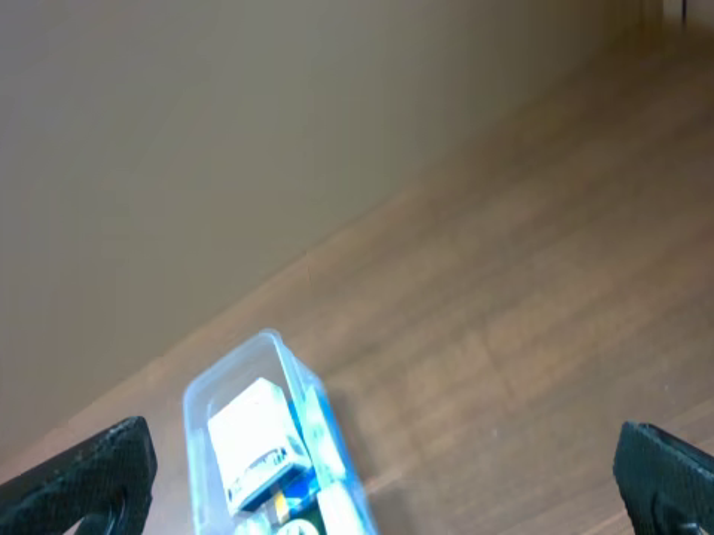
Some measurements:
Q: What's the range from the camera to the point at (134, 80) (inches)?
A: 21.1 in
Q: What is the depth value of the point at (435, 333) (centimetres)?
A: 54.5 cm
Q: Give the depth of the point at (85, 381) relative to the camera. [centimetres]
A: 76.9 cm
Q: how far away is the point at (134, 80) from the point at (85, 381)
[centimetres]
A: 47.5 cm
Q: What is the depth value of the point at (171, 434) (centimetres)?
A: 67.5 cm
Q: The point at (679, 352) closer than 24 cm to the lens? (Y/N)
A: N
